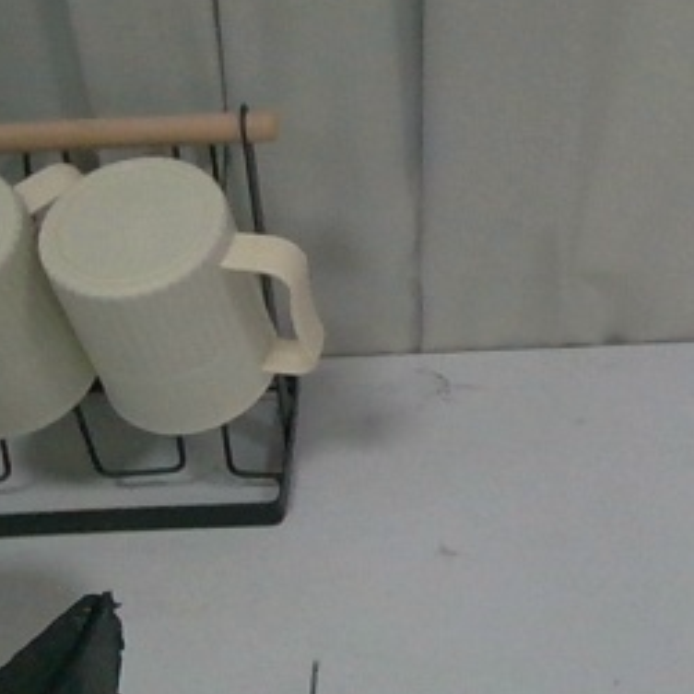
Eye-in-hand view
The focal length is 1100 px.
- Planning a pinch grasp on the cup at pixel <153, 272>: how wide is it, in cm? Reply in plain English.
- Maybe 8.8 centimeters.
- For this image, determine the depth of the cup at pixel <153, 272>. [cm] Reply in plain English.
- Around 41.7 centimeters.
